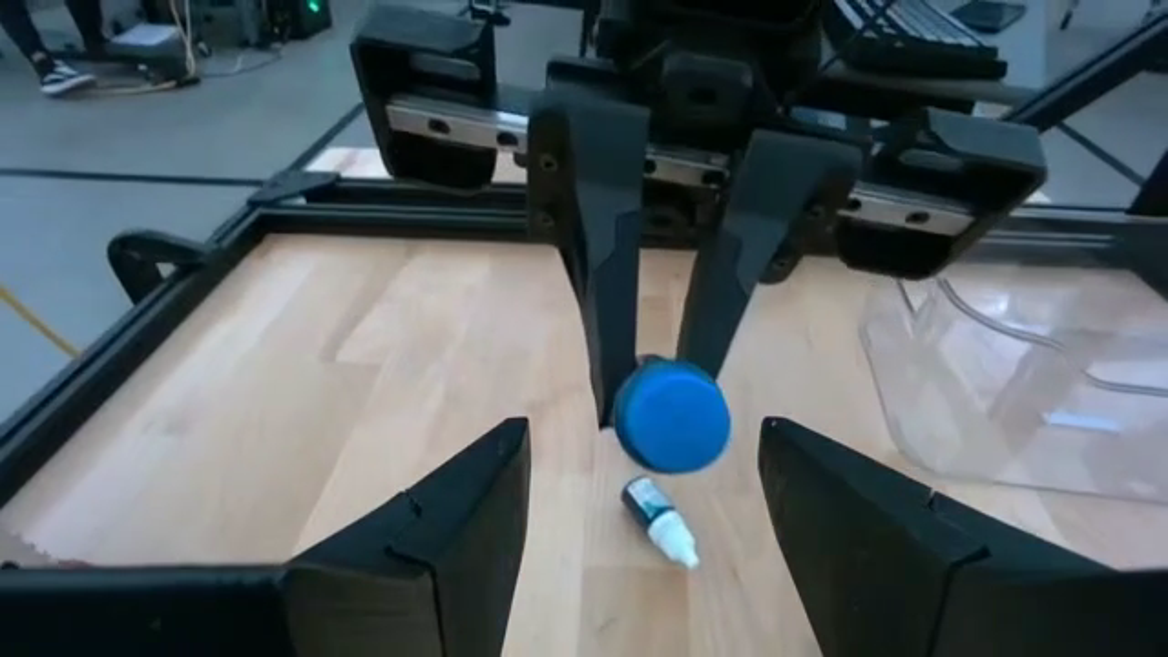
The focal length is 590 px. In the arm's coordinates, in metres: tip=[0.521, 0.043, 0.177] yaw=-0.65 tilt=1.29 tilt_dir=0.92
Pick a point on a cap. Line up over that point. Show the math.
Cap: pixel (670, 411)
Going straight down, the gripper lands at: (643, 438)
Error right in the picture ≈ 0.003 m
Error up in the picture ≈ -0.006 m (measured in the arm's xy plane; from this camera angle, the point appears above the landing spot)
Picture right, in the arm's axes = (cos(yaw), sin(yaw)) = (cos(-0.65), sin(-0.65)) = (0.796, -0.605)
Picture up, in the arm's axes = (-sin(yaw), cos(yaw)) = (0.605, 0.796)
Move = error right × picture right + error up × picture up = 0.003 × (0.796, -0.605) + (-0.006) × (0.605, 0.796) = (-0.001, -0.007) m
Goal = tip + move = (0.521, 0.043) + (-0.001, -0.007) = (0.520, 0.036) m
Length of the move = √((-0.001)² + (-0.007)²) = 0.007 m
Lined up before moving (within 0.02 m)? 0.007 < 0.02, so yes
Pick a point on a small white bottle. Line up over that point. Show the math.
Small white bottle: pixel (650, 508)
Going straight down, the gripper lands at: (643, 438)
Error right in the picture ≈ 0.019 m
Error up in the picture ≈ 0.101 m (measured in the arm's xy plane; from this camera angle, the point appears below the landing spot)
Picture right, in the arm's axes = (cos(yaw), sin(yaw)) = (cos(-0.65), sin(-0.65)) = (0.796, -0.605)
Picture up, in the arm's axes = (-sin(yaw), cos(yaw)) = (0.605, 0.796)
Move = error right × picture right + error up × picture up = 0.019 × (0.796, -0.605) + 0.101 × (0.605, 0.796) = (0.076, 0.069) m
Goal = tip + move = (0.521, 0.043) + (0.076, 0.069) = (0.597, 0.112) m
Length of the move = √(0.076² + 0.069²) = 0.103 m
Lined up before moving (within 0.02 m)? 0.103 ≥ 0.02, so no
